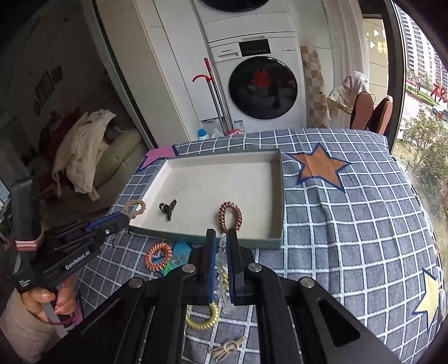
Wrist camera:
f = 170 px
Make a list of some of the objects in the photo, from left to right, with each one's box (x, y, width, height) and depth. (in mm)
beige jacket: [52, 109, 64, 91]; 876 mm
white shallow box: [130, 150, 154, 99]; 361 mm
orange spiral hair tie: [145, 242, 27, 30]; 275 mm
black hair claw clip: [159, 199, 18, 22]; 330 mm
yellow spiral hair tie: [185, 302, 34, 28]; 182 mm
white washing machine: [210, 33, 96, 99]; 974 mm
brown spiral hair tie: [218, 202, 24, 31]; 286 mm

